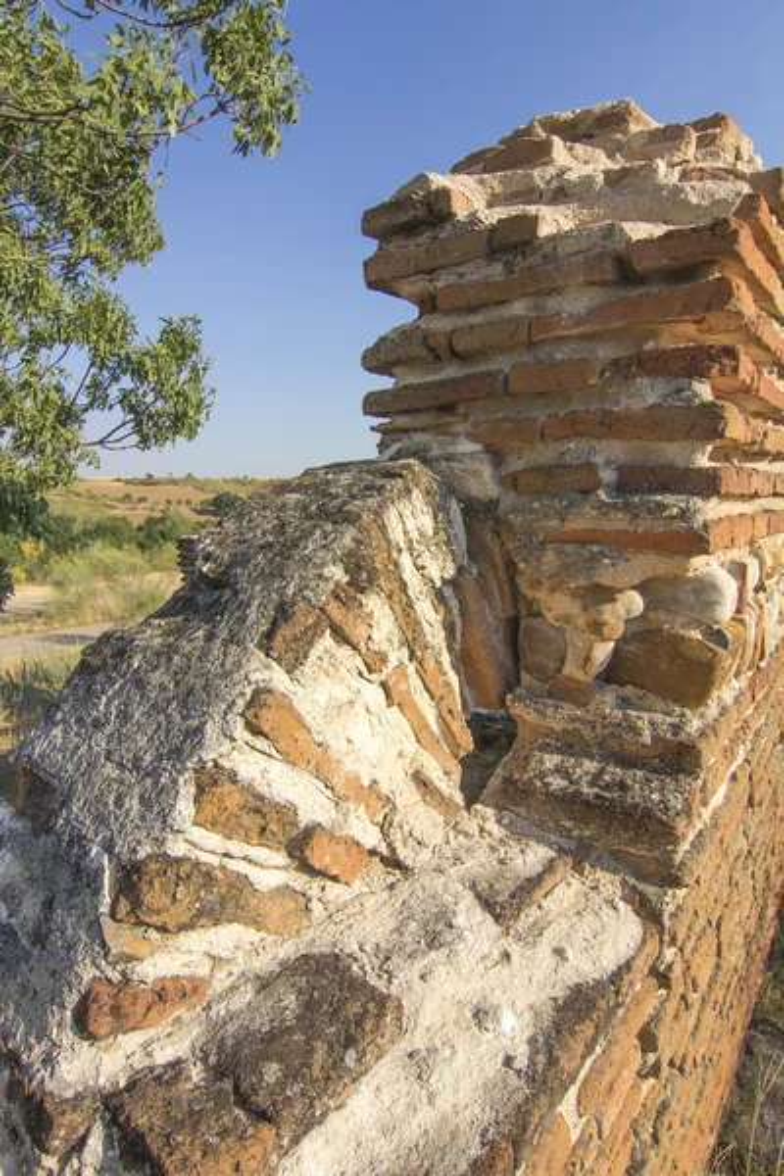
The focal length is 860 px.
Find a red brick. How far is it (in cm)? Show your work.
Pixel: (647, 424)
Opposite edges: (543, 426), (741, 422)
Size in pixels = sqrt((741 - 543)^2 + (426 - 422)^2) = 198 px
Real size: about 25.9 cm
Distance = focal length * real size / size in pixels = 860 * 25.9 / 198 = 112.5 cm
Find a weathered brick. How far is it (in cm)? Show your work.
Pixel: (202, 898)
Opposite edges: (118, 886), (306, 912)
Size in pixels = sqrt((306 - 118)^2 + (912 - 886)^2) = 190 px
Real size: about 21.2 cm
Distance = focal length * real size / size in pixels = 860 * 21.2 / 190 = 96.0 cm
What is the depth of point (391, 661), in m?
1.093
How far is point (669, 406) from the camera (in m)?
1.115
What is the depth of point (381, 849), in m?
1.052
